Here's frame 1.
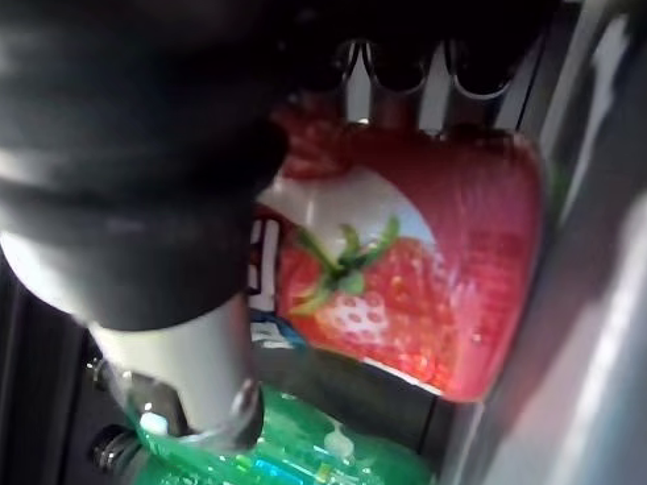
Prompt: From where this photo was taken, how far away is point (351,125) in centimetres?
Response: Approx. 9.3 cm

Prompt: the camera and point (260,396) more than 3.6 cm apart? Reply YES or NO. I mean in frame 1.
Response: YES

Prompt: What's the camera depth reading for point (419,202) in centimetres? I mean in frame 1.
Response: Approx. 8.2 cm

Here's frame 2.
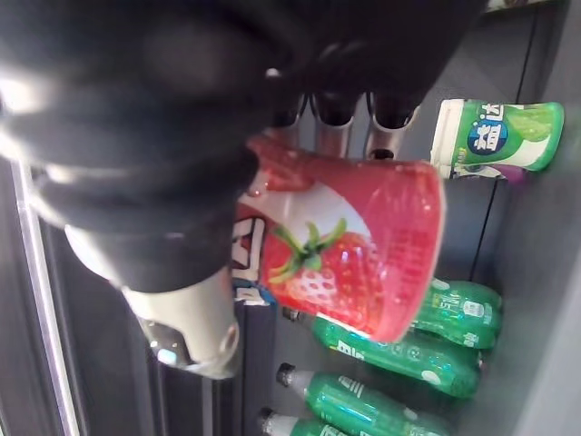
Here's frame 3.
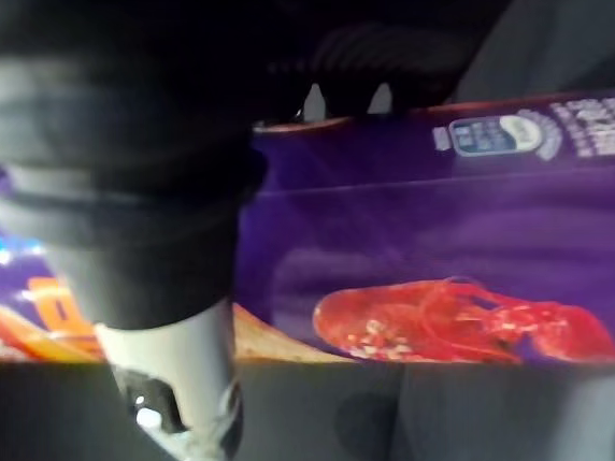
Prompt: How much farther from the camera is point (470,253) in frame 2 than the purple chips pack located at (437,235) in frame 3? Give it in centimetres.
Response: 33.2 cm

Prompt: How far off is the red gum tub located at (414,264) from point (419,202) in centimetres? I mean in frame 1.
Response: Approx. 1.3 cm

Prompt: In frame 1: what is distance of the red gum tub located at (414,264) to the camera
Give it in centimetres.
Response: Approx. 8.2 cm

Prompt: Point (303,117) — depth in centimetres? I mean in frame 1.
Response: Approx. 9.6 cm

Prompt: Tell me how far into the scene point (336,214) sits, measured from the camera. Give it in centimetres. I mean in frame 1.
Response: Approx. 8.5 cm

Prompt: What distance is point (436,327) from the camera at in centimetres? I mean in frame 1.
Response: Approx. 8.3 cm

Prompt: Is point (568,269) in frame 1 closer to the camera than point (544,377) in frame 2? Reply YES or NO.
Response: YES

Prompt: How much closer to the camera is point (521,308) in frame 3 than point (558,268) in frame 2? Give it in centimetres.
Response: 12.3 cm

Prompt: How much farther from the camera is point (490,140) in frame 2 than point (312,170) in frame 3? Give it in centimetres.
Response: 18.3 cm

